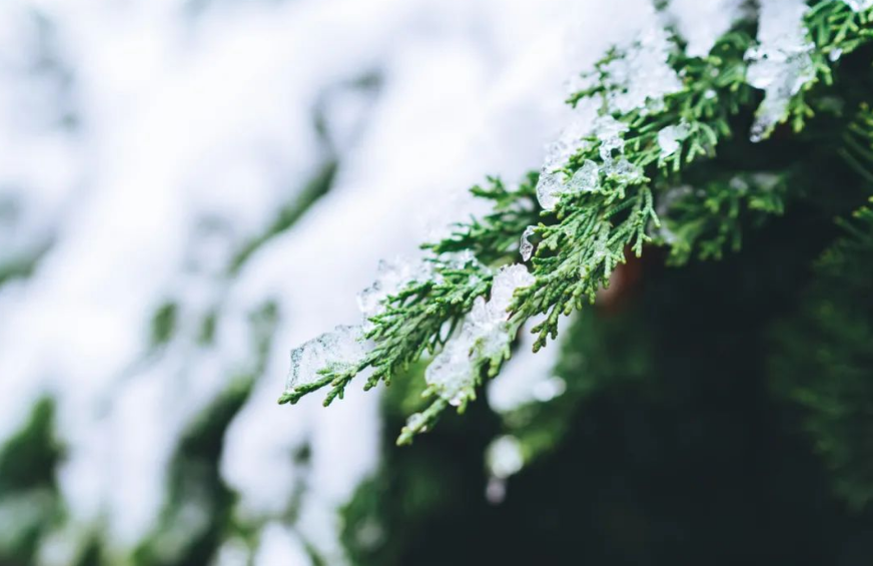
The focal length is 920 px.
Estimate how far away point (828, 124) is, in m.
0.252
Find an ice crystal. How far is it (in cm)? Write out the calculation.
Location: (477, 339)
Edges: (441, 396), (523, 265)
Size in the image = √((523 - 441)² + (396 - 265)²) = 155 px
True size ≈ 3.5 cm
Distance = focal length · true size / size in the image = 920 · 3.5 / 155 = 20.8 cm
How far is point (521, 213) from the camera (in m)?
0.252
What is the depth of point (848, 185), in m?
0.263
